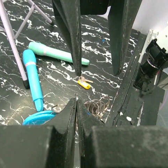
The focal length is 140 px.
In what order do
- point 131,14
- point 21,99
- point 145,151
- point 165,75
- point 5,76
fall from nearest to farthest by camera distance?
1. point 145,151
2. point 131,14
3. point 21,99
4. point 5,76
5. point 165,75

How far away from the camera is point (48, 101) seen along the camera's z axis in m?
0.438

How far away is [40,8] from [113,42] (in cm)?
71.8

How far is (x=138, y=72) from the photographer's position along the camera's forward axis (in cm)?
55.9

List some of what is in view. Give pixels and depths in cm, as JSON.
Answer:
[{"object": "small silver key", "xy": [87, 80], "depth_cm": 50.2}, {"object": "blue stick", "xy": [31, 78], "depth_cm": 43.7}, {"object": "teal stick", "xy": [58, 53], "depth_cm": 51.1}, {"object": "grey stand", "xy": [12, 38], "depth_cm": 38.6}]

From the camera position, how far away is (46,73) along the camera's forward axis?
49.5 cm

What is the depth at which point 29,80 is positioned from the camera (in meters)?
0.437

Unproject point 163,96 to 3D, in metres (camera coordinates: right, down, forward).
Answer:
(0.294, 0.045, 0.516)

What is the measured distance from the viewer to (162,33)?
420 millimetres

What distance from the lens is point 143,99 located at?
495mm

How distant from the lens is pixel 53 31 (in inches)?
24.42

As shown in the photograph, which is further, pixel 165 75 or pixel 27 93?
pixel 165 75

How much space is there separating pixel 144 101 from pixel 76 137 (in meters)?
0.460

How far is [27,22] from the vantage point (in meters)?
0.630

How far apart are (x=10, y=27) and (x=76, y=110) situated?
0.388m

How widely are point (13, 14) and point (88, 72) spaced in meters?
0.487

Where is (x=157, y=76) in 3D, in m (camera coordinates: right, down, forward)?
(0.300, -0.032, 0.565)

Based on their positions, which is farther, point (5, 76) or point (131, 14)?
point (5, 76)
